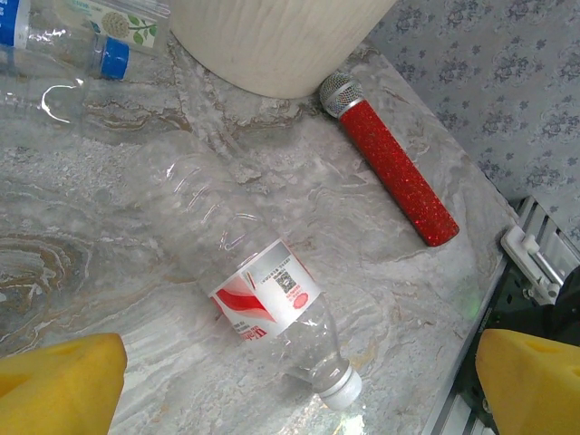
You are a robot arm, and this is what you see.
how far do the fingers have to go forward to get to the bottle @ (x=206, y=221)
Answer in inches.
5.5 inches.
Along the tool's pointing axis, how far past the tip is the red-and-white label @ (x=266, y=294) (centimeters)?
11.5 centimeters.
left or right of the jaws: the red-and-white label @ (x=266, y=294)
Left.
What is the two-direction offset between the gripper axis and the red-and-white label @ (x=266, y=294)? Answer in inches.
Left 0.8 inches, down 2.8 inches.
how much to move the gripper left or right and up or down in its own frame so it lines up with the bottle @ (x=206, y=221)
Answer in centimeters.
Left 6.1 centimeters, down 3.1 centimeters.
